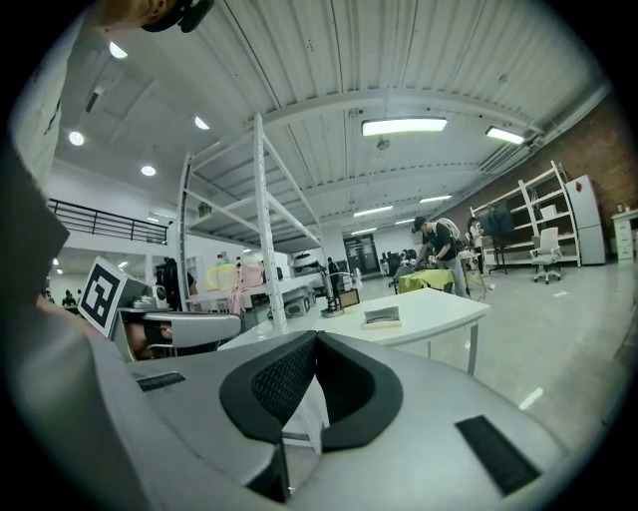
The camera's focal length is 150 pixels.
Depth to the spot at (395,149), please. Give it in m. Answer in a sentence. I'd estimate 2.24 meters.
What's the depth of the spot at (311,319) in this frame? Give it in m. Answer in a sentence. I'd estimate 1.22 meters.
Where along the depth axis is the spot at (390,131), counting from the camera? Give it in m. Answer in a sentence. The camera is 1.45 meters from the spot at (390,131).
